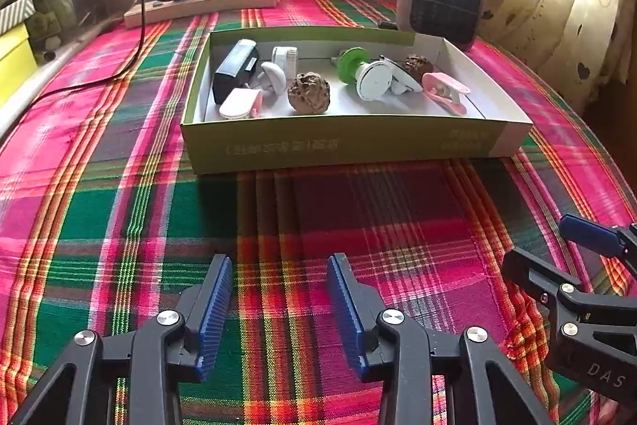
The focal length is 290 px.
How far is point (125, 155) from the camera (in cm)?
17.8
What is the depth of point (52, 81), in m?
0.276
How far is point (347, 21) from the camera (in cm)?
35.4
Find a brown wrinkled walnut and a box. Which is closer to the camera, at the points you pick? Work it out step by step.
Brown wrinkled walnut: pixel (308, 93), depth ~ 17.9 cm
Box: pixel (407, 127), depth ~ 14.6 cm
Depths: 14.6 < 17.9
Closer to the camera: box
